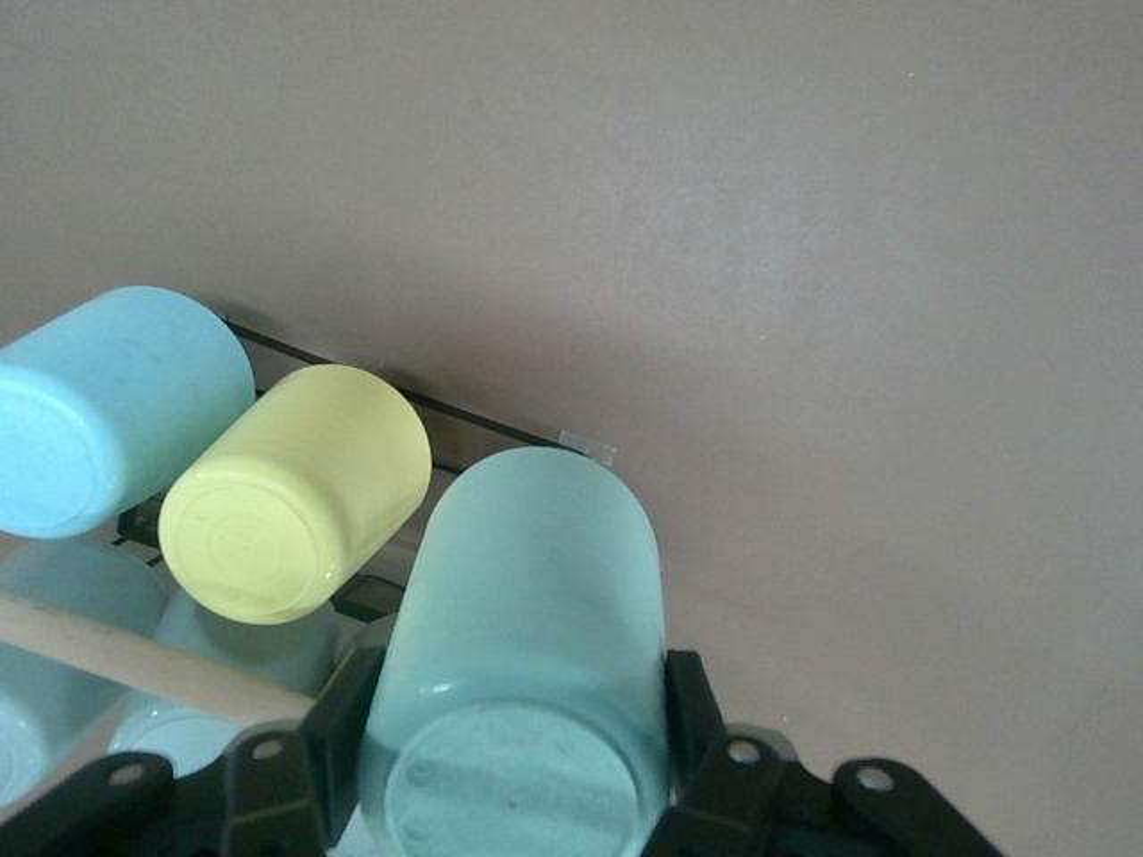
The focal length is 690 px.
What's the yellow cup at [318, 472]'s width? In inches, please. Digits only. 2.3
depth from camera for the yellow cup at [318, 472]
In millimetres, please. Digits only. 205
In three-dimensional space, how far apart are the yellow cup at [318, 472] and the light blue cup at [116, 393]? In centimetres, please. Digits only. 7.1
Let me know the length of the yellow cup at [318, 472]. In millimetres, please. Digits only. 93
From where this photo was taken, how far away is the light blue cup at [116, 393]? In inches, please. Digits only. 8.4
